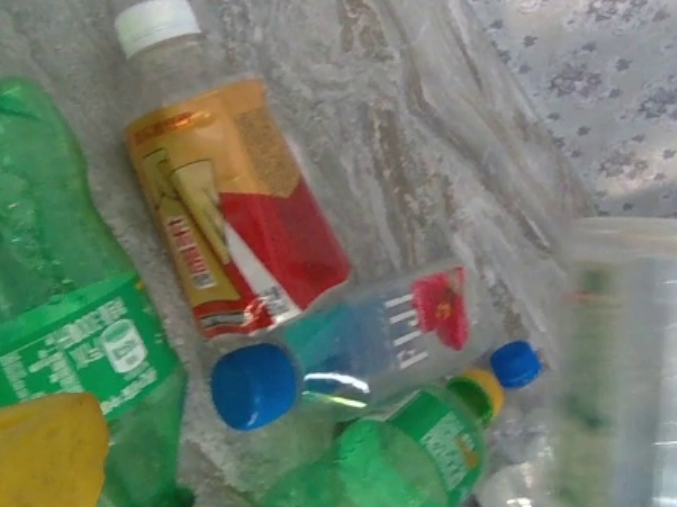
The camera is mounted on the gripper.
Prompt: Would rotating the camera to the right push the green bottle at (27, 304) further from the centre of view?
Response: Yes

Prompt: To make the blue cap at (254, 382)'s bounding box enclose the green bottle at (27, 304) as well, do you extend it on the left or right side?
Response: Left

